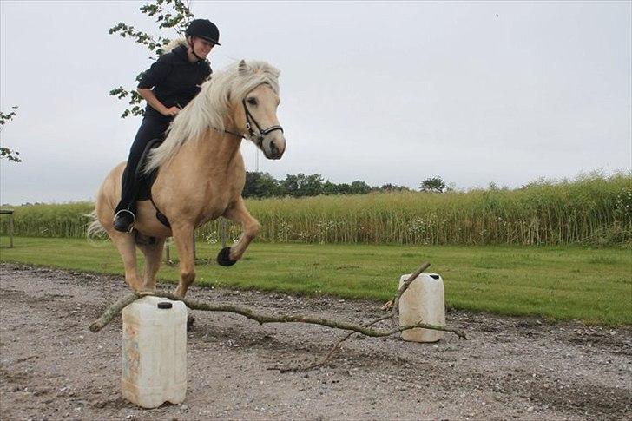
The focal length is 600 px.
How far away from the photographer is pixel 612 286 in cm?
939

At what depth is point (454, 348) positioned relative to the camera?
19.7ft

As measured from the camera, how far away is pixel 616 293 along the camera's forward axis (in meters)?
8.76

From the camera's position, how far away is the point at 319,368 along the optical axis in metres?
5.08

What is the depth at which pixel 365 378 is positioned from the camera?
15.7ft

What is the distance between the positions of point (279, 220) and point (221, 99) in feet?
64.6

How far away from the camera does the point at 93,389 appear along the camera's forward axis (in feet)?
14.8

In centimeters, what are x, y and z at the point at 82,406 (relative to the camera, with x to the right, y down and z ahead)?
(-159, 133, 407)

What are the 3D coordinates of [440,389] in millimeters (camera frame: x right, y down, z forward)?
(935, 1342, 4496)

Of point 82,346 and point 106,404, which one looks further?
point 82,346

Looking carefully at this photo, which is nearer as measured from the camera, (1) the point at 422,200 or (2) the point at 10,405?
(2) the point at 10,405

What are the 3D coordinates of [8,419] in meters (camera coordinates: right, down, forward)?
(-1.94, 1.32, 3.78)

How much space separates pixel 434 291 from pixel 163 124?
3.44 meters

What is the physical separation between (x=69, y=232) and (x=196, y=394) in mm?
33923

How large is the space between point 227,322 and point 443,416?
13.1ft

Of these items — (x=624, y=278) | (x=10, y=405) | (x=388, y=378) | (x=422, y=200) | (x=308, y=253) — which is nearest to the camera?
(x=10, y=405)

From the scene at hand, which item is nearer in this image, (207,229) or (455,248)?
(455,248)

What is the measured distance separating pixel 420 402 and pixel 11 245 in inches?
918

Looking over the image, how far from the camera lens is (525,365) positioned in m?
5.34

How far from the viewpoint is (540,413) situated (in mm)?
4020

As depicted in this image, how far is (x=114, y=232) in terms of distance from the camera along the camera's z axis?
7.36m

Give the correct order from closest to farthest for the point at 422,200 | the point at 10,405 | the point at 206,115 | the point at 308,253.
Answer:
the point at 10,405
the point at 206,115
the point at 308,253
the point at 422,200

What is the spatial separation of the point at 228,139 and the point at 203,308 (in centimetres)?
170
